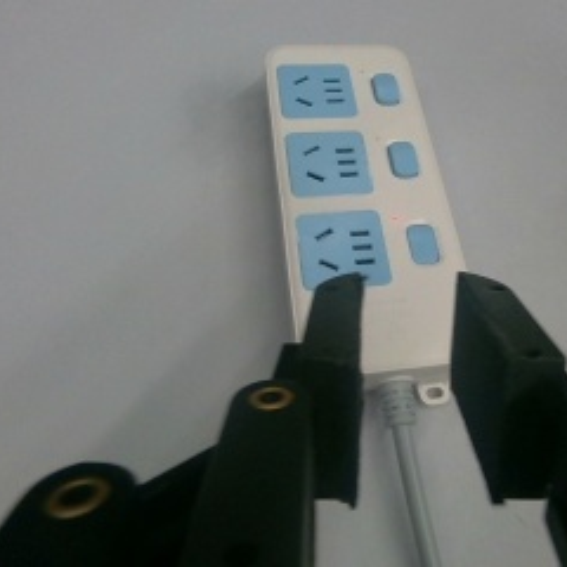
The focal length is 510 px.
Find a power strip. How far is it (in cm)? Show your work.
Location: (367, 216)
Edge pixels: (285, 233), (449, 215)
Size in the image = √((449 - 285)² + (233 - 215)²) = 165 px
Physical size ≈ 6.9 cm
Depth = focal length · physical size / size in the image = 510 · 6.9 / 165 = 21.3 cm
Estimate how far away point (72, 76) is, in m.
0.258
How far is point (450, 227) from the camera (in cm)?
21.3
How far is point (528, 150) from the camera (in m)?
0.276
